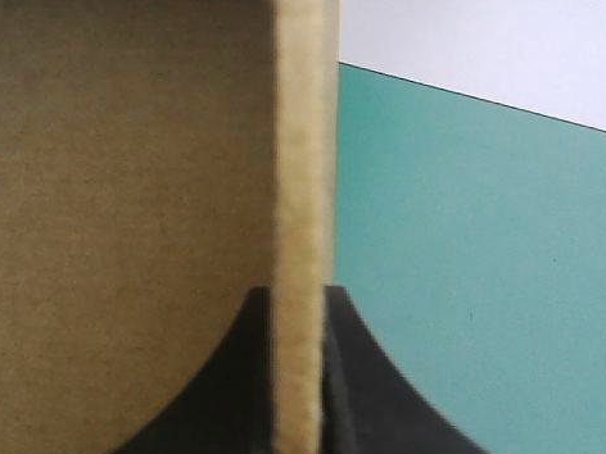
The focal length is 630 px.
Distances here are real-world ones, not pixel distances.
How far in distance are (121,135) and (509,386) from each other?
385 mm

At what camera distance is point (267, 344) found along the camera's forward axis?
0.097 meters

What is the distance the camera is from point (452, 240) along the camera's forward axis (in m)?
0.531

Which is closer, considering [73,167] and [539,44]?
[73,167]

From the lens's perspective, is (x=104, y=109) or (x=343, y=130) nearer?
(x=104, y=109)

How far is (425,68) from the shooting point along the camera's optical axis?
24.07 inches

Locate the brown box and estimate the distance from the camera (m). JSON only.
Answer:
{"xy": [75, 144], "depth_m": 0.184}

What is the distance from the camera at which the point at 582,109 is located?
57.7 cm

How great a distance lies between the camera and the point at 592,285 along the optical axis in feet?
1.661

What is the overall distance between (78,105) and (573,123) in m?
0.501

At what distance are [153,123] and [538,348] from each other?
1.295 feet

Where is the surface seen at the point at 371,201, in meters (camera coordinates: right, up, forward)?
(0.060, 0.022, 0.552)

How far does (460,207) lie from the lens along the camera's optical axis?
0.544 metres

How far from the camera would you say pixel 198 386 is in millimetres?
86

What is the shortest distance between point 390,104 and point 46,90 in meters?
0.449

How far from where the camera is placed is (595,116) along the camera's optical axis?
573 mm

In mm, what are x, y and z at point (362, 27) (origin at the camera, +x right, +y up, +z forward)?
(62, 205, 638)
